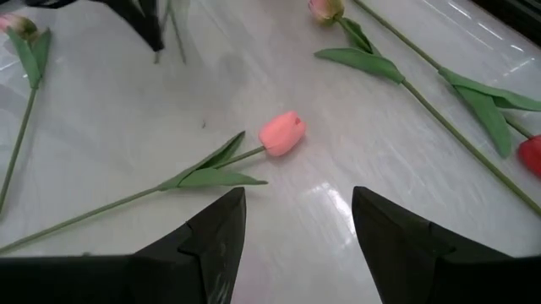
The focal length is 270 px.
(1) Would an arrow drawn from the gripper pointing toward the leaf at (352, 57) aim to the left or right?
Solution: Right.
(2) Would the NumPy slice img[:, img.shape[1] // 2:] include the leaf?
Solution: Yes.
